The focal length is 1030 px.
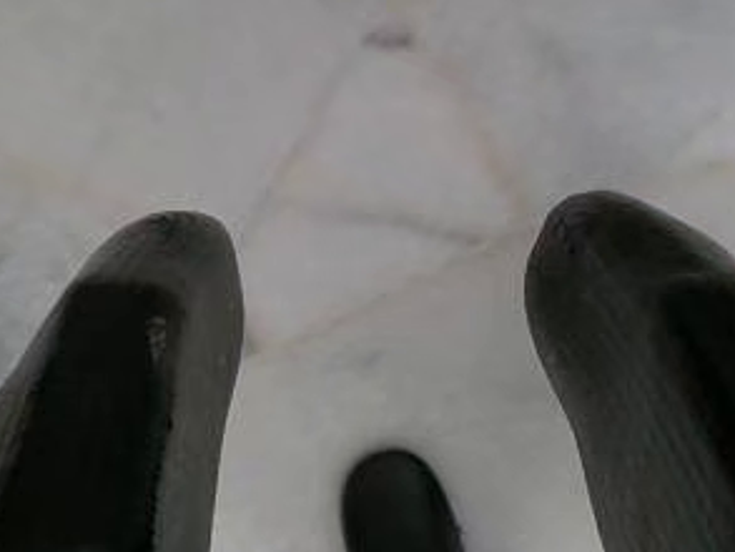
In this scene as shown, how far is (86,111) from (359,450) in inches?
11.74

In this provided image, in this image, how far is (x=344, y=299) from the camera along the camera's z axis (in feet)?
2.22

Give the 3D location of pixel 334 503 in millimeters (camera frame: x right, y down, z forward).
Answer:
(-22, 145, 667)

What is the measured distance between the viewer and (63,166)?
69.3 centimetres

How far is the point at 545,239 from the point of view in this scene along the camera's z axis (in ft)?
0.35

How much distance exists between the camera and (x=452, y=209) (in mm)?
676

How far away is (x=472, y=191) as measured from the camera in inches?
26.61

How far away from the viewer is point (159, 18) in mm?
699

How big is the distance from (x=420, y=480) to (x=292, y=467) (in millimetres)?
83

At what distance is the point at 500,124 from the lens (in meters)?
0.68

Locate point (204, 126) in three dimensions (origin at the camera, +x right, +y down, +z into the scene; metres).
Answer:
(-0.113, -0.103, 0.690)

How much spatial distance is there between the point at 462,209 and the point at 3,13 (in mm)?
361

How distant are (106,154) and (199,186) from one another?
7.1 cm

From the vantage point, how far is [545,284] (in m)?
0.10

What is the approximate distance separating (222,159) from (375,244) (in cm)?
12.0

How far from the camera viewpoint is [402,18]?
0.69m

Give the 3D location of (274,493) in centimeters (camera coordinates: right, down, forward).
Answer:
(-6.1, 13.9, 66.9)
